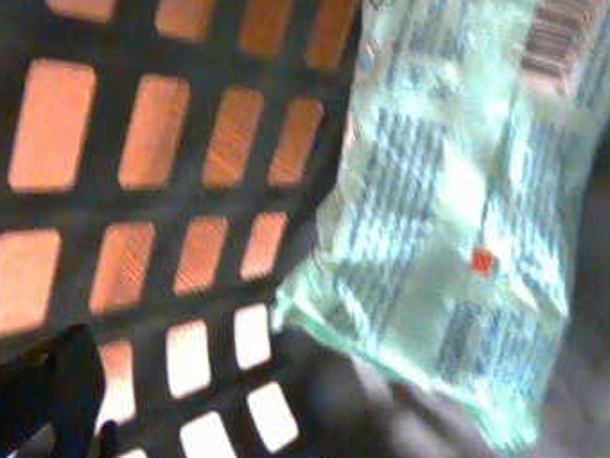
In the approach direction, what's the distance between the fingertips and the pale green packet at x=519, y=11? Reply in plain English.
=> Around 0.059 m to go.
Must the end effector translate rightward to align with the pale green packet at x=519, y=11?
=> Yes
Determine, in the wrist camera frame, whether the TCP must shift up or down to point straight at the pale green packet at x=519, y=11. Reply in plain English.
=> It has to go up to point at the pale green packet at x=519, y=11.
